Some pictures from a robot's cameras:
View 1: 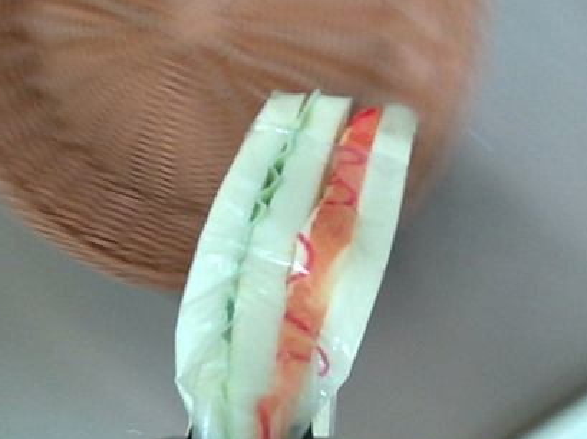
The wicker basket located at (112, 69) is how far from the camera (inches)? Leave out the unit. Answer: 13.2
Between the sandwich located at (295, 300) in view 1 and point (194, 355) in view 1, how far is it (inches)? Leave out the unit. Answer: 1.1
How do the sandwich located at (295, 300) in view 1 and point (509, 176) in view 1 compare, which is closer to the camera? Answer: sandwich located at (295, 300) in view 1
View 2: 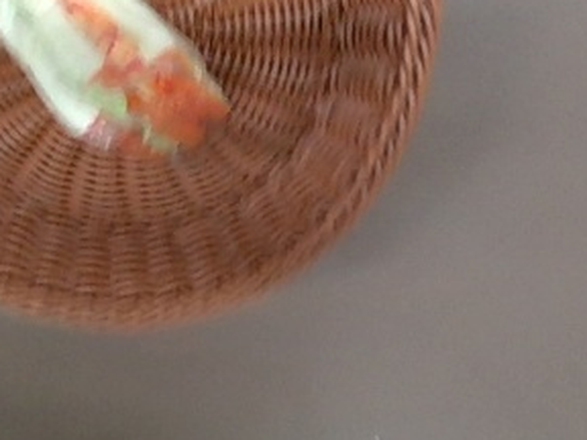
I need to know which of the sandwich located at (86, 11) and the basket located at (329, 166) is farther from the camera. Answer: basket
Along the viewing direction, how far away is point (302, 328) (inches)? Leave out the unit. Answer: 18.3
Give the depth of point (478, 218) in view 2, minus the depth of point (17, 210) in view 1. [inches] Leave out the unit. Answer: 4.9
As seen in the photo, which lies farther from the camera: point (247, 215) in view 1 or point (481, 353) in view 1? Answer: point (481, 353) in view 1
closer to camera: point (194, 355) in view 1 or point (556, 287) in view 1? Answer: point (194, 355) in view 1
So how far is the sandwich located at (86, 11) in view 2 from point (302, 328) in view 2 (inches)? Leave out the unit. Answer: 9.6
